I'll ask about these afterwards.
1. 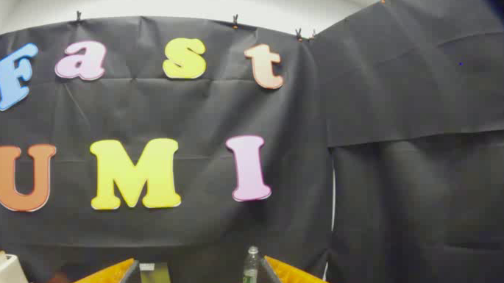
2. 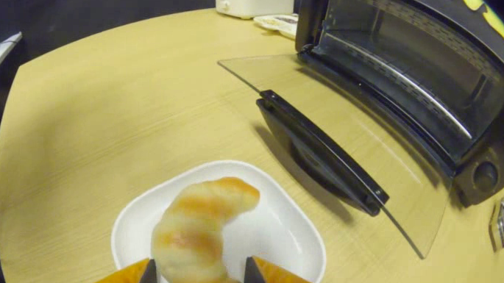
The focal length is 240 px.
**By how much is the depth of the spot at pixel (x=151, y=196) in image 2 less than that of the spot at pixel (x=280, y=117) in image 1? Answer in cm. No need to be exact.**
97 centimeters

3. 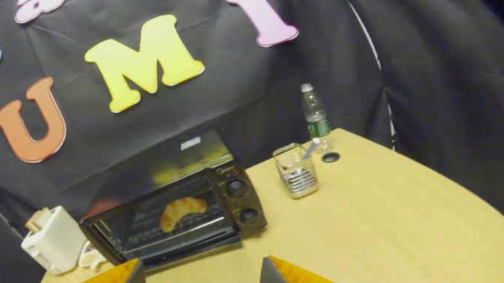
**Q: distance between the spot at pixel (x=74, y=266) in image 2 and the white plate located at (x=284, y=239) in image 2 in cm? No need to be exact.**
17 centimeters

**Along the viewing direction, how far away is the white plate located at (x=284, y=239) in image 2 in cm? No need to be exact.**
17 centimeters

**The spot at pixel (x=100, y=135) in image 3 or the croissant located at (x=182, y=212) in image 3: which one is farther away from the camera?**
the spot at pixel (x=100, y=135) in image 3

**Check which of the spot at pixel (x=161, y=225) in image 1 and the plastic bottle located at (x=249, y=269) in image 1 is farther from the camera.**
the spot at pixel (x=161, y=225) in image 1

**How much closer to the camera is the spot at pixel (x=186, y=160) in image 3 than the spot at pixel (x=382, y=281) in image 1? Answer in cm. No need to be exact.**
23 centimeters

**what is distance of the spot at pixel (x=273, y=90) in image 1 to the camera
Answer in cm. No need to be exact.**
120 centimeters

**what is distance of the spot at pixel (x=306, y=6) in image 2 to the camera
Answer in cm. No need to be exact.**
29 centimeters

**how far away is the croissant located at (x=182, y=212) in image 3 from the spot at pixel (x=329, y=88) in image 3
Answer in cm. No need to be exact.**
77 centimeters

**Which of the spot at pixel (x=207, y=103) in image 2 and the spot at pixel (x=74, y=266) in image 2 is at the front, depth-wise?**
the spot at pixel (x=74, y=266) in image 2

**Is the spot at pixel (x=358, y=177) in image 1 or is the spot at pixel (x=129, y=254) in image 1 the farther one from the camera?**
the spot at pixel (x=358, y=177) in image 1

